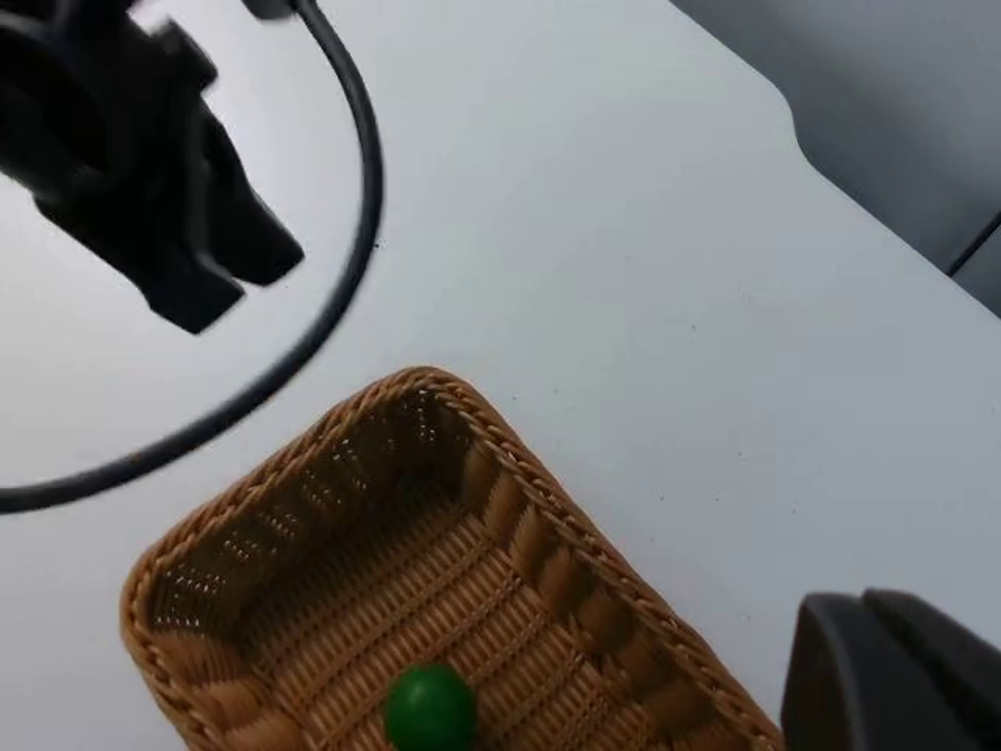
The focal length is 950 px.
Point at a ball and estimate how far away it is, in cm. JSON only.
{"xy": [430, 709], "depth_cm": 42.4}
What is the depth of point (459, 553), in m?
0.489
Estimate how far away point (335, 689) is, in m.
0.460
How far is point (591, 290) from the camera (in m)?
0.564
